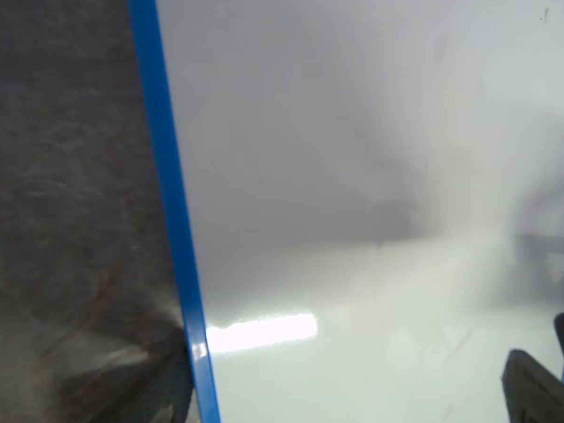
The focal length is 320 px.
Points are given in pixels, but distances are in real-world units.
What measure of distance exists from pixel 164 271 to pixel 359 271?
6.4cm

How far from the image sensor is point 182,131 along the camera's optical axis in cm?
8.8

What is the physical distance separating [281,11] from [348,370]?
11.9 centimetres

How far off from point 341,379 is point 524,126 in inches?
4.79

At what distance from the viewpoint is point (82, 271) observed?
0.092 metres

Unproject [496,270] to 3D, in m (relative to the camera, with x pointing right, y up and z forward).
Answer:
(0.100, -0.026, 0.134)

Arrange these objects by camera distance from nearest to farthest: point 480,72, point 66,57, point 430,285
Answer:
point 66,57, point 480,72, point 430,285

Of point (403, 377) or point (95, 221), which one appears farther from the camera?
point (403, 377)

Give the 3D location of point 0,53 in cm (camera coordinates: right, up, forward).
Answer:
(-5.7, 3.1, 7.5)

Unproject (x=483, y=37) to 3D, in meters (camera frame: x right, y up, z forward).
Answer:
(0.072, 0.058, 0.099)

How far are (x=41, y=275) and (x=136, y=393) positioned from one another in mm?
35

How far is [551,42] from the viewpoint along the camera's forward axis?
0.352 ft

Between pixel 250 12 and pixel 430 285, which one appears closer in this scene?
pixel 250 12

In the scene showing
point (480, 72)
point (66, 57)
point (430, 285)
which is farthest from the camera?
point (430, 285)

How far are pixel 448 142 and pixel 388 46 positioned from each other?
0.134 ft

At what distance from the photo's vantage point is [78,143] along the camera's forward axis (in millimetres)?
83

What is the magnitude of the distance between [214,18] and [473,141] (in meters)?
0.097

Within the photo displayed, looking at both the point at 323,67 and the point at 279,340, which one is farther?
the point at 279,340

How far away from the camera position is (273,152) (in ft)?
0.309

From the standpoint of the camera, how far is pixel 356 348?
0.124 metres

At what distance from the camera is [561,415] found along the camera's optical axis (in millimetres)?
63

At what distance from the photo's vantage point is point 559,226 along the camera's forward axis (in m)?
0.142

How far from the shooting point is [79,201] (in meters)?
0.087
